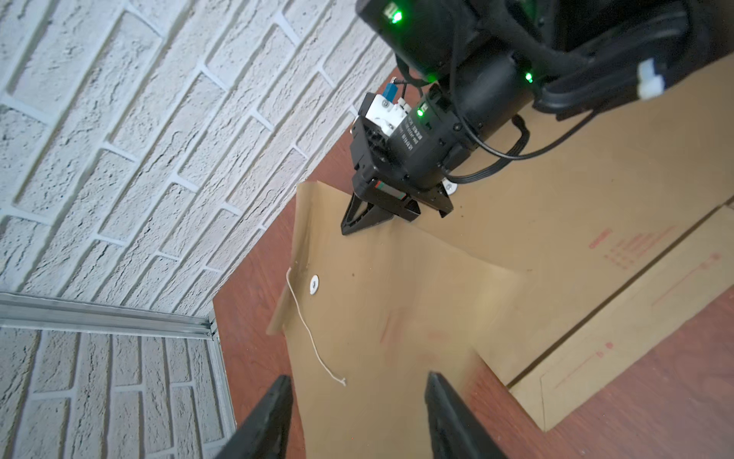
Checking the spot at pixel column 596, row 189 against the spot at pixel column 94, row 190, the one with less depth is the spot at pixel column 596, row 189.
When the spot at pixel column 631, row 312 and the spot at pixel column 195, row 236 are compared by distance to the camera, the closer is the spot at pixel column 631, row 312.
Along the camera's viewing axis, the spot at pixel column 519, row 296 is 28.2 centimeters out.
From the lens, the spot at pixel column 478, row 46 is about 15.8 centimeters away.
